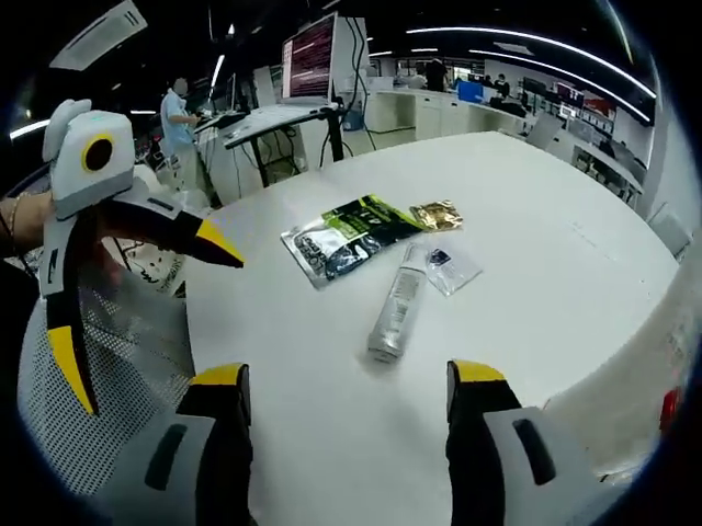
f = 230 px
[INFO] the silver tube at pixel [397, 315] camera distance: 17.5cm
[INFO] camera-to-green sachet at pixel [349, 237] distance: 29.0cm
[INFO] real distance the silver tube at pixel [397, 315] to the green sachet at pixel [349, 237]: 14.1cm
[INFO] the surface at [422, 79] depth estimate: 288.9cm
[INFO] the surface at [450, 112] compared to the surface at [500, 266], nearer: the surface at [500, 266]
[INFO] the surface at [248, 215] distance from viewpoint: 37.5cm
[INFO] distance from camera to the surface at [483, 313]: 19.5cm
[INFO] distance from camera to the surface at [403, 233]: 28.8cm
